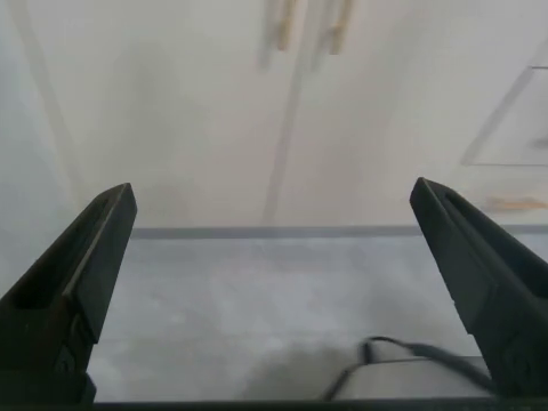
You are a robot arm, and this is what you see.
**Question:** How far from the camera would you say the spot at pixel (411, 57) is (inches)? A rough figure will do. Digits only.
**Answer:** 22

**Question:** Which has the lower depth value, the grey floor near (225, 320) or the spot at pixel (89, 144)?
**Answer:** spot at pixel (89, 144)

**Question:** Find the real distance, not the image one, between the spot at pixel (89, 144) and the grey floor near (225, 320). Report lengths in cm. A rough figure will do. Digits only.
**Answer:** 45

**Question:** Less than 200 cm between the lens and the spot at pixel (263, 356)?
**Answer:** Yes

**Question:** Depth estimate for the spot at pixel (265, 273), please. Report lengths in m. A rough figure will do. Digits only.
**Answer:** 0.87

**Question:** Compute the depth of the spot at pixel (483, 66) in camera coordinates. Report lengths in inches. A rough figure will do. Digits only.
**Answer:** 24

